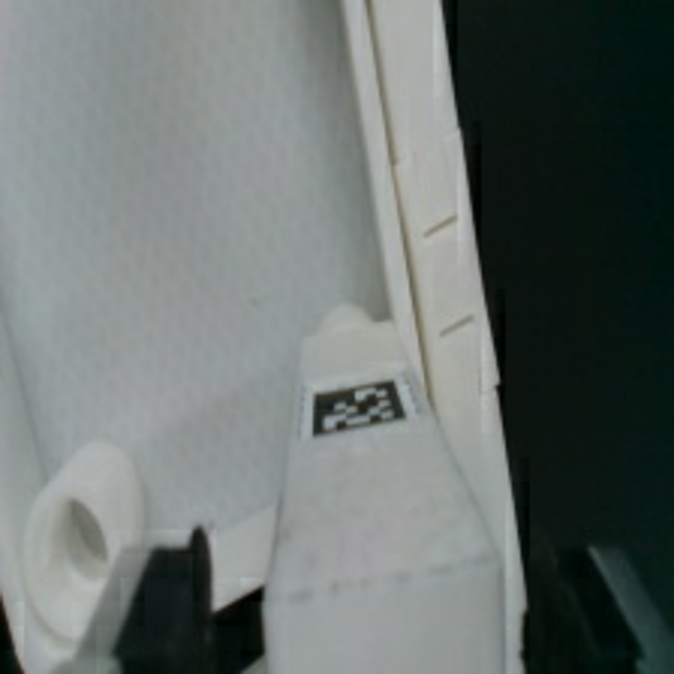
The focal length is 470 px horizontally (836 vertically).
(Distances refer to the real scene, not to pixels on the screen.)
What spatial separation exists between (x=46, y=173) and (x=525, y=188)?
180mm

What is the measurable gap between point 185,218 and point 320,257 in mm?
51

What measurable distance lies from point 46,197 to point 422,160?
13.7 centimetres

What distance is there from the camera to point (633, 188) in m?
0.185

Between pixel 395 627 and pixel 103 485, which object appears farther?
pixel 103 485

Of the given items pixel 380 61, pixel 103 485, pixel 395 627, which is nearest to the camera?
pixel 395 627

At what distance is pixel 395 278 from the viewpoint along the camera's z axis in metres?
0.158

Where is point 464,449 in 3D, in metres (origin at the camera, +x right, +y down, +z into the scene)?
(0.043, 0.023, 0.164)

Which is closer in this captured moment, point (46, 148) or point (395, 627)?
point (395, 627)

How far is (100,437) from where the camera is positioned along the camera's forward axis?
0.186 meters

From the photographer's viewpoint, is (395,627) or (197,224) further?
(197,224)

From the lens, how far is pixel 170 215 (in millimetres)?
179

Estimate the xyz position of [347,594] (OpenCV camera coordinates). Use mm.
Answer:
(1, 20, 64)

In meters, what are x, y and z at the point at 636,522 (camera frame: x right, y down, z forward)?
(0.123, 0.045, 0.199)

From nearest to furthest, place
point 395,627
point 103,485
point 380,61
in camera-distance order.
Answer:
1. point 395,627
2. point 380,61
3. point 103,485

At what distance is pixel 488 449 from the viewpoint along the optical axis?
0.164 meters

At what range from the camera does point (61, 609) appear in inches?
6.96

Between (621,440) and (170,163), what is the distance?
7.44 inches

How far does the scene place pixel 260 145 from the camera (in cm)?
17.7

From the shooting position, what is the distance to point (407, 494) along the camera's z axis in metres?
0.079

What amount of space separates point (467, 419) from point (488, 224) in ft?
0.158

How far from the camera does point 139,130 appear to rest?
175 millimetres

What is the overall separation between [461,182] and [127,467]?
0.138 m
